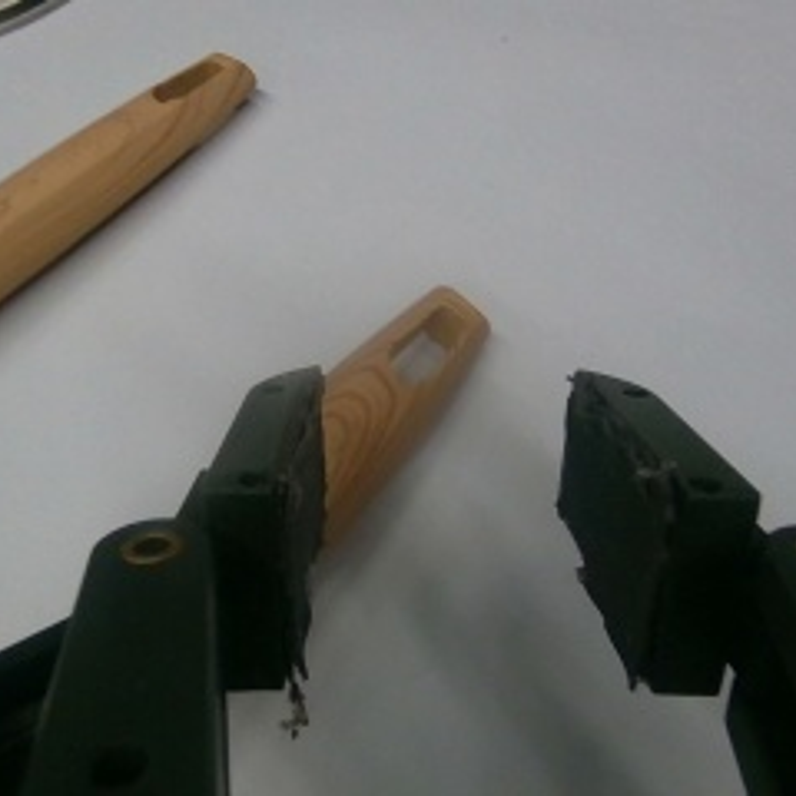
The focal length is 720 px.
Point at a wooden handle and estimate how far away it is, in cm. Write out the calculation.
Position in the image: (393, 386)
Edge pixels: (332, 369), (420, 440)
Apparent size = sqrt((420 - 332)^2 + (440 - 369)^2) = 113 px
True size: about 2.2 cm
Distance from the camera = focal length * true size / apparent size = 720 * 2.2 / 113 = 14.0 cm
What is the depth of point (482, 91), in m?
0.209
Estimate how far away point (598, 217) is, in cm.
18.4
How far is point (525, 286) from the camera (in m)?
0.173
